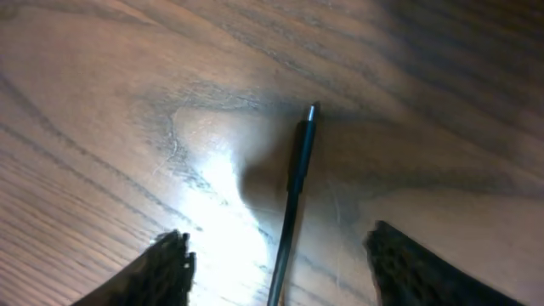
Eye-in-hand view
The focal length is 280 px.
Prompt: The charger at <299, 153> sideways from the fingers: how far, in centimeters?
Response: 1.3 centimeters right

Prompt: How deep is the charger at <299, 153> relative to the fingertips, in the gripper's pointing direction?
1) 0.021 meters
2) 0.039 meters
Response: 2) 0.039 meters

